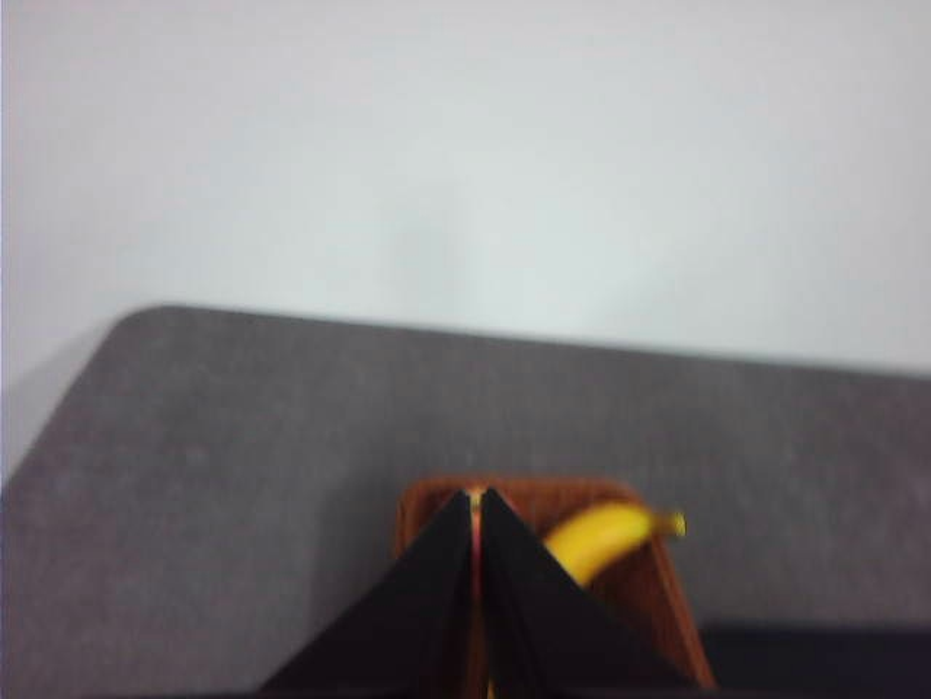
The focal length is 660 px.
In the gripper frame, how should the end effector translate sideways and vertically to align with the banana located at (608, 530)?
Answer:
It's 3.8 in to the right and 8.8 in down in the gripper's frame.
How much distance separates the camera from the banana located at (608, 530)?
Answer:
Roughly 19.1 in.
